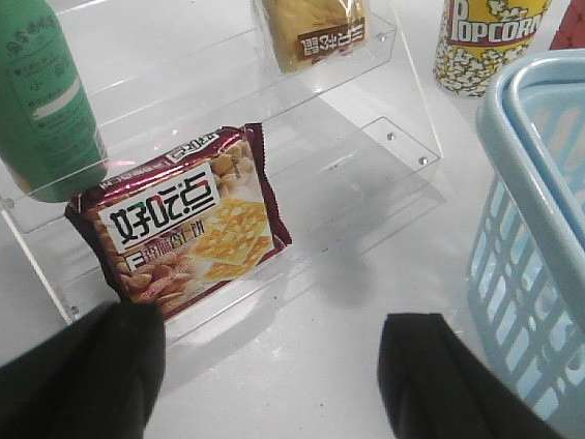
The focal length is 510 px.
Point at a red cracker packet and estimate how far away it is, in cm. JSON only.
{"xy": [183, 229], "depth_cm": 36.0}
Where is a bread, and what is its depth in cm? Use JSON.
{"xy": [315, 29], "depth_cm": 40.3}
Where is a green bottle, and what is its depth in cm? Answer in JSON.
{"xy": [25, 93], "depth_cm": 28.8}
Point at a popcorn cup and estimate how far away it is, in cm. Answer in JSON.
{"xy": [488, 42], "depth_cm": 52.3}
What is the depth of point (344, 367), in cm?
38.4
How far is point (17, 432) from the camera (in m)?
0.071
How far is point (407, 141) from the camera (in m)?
0.542
